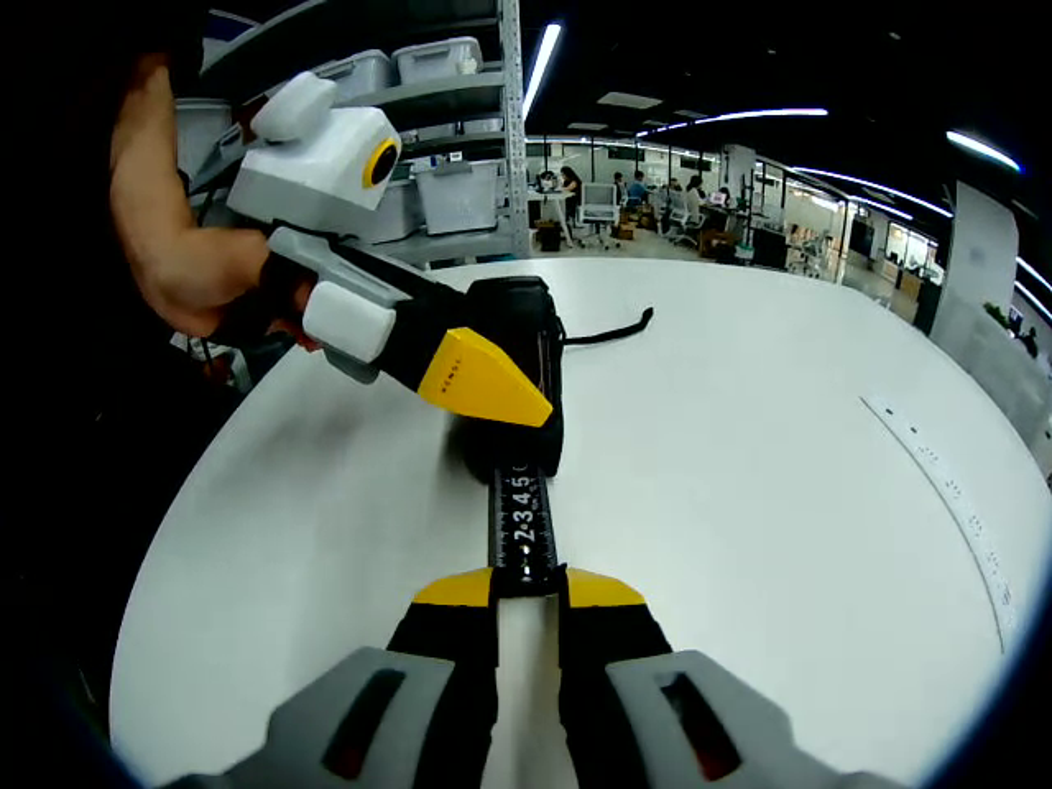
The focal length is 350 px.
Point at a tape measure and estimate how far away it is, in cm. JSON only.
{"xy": [523, 559], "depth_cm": 11.8}
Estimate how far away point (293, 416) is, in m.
0.220
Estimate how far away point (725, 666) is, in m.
0.085
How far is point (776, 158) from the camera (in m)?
3.641
